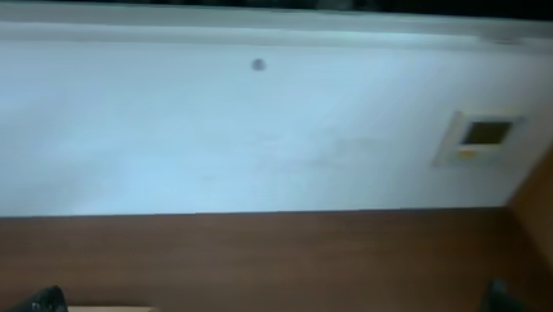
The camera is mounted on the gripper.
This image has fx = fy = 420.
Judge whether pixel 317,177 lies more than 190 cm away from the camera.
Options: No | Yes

No

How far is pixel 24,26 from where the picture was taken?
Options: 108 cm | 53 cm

53 cm

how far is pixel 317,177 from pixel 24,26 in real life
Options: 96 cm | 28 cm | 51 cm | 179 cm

51 cm

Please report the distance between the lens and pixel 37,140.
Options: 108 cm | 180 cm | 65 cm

65 cm

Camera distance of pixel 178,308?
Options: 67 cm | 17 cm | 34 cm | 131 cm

67 cm

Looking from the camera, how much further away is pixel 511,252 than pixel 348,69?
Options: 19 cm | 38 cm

19 cm

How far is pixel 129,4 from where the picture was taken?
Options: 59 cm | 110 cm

59 cm

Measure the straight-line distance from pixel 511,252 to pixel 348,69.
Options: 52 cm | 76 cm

52 cm

